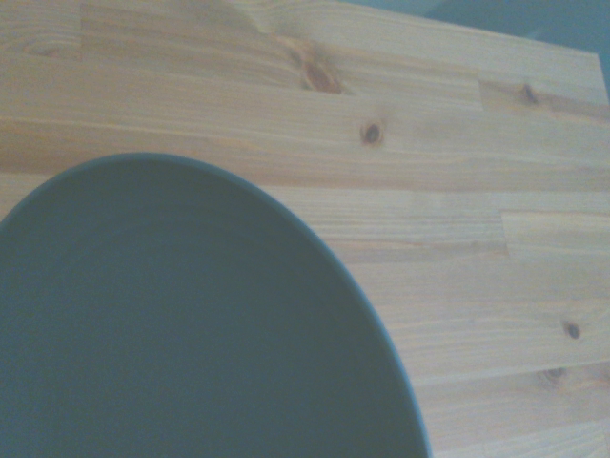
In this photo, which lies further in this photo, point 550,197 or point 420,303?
point 550,197

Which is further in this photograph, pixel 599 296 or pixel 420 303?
pixel 599 296

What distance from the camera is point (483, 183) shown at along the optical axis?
51.9 centimetres

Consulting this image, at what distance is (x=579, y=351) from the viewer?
0.512 m

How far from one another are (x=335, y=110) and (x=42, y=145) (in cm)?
22.1

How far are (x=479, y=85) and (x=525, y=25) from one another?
642 mm

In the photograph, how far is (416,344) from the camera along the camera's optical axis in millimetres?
443

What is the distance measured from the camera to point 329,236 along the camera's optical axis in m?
0.437

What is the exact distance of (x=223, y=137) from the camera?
0.421 m

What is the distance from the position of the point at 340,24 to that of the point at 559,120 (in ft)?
0.821

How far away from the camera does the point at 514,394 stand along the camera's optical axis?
0.469 meters

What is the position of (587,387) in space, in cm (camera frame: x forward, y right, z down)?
(50.4, 24.4, 13.7)

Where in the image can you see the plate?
(191, 323)

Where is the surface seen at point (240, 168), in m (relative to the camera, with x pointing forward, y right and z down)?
(0.420, -0.047, -0.044)

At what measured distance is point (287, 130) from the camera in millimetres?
446

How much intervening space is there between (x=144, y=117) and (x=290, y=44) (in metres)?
0.141

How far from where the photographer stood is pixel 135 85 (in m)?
0.403

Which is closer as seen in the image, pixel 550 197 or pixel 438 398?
pixel 438 398
